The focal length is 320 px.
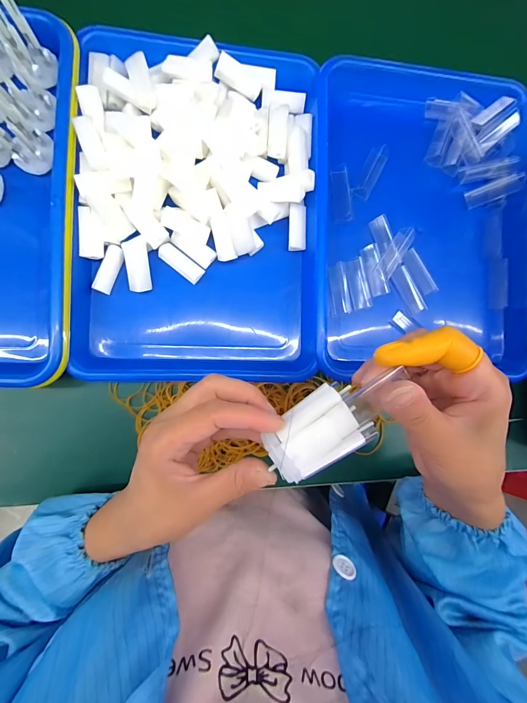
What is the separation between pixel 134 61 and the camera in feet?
0.978

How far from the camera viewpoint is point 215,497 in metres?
0.197

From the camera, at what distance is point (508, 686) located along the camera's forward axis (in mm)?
230

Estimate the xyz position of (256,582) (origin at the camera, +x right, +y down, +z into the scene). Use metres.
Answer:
(-0.005, 0.171, 0.240)

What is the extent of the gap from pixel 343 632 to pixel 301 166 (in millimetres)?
388

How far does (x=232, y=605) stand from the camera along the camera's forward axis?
22.5 cm

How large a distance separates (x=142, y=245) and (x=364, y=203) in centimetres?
23.9

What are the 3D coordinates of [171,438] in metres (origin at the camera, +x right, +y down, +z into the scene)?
(-0.054, 0.051, 0.189)

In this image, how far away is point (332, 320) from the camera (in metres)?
0.345

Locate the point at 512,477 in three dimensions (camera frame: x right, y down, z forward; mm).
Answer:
(848, 428, 1100)

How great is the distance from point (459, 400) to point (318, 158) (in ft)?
0.874

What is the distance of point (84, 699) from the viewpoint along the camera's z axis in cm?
16.4

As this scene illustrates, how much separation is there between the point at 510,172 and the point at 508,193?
0.021 metres

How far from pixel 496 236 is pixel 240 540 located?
422mm

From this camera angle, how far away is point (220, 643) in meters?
0.205

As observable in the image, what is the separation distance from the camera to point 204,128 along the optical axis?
1.009ft

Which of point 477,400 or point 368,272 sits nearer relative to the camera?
point 477,400

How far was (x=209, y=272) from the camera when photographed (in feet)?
1.082

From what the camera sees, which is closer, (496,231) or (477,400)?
(477,400)

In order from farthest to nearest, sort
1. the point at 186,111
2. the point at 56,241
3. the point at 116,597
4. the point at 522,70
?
the point at 522,70 > the point at 186,111 > the point at 56,241 > the point at 116,597

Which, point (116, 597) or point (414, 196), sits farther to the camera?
point (414, 196)

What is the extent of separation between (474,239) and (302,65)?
268 millimetres

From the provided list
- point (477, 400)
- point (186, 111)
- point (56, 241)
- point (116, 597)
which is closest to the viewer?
point (477, 400)
